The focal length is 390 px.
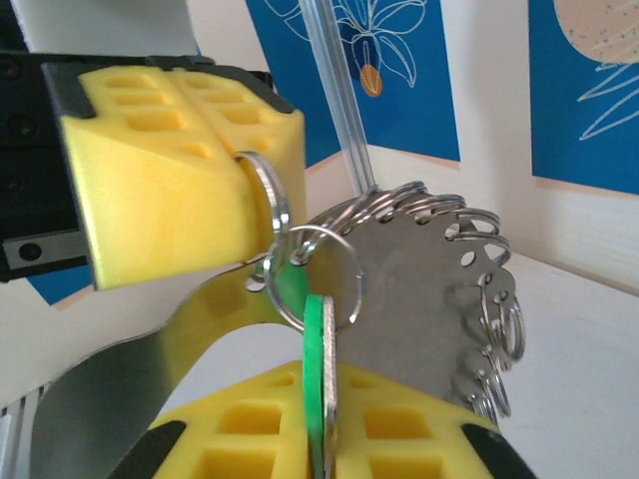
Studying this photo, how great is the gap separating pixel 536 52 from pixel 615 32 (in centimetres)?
8.1

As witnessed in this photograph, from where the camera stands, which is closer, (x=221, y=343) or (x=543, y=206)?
(x=543, y=206)

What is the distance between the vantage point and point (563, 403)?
1.311 feet

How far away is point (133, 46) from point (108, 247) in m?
0.085

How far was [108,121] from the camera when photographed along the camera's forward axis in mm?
72

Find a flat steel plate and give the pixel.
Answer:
[419,300]

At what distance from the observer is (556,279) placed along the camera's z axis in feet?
1.766

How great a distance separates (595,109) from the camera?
431 millimetres

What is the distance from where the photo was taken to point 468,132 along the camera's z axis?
59.3 cm

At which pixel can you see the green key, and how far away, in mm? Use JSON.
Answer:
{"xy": [318, 360], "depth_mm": 61}

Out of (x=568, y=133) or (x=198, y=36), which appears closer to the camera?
(x=568, y=133)

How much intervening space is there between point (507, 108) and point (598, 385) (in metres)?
0.349

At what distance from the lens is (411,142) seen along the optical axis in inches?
28.15

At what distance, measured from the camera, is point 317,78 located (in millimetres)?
772

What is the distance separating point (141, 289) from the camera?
2.334 ft

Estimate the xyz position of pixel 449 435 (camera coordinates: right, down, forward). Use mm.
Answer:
(20, 30, 60)

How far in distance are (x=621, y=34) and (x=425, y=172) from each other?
1.201ft

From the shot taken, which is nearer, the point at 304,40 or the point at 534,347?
the point at 534,347

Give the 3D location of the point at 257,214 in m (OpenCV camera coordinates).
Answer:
(-0.010, -0.004, 0.068)
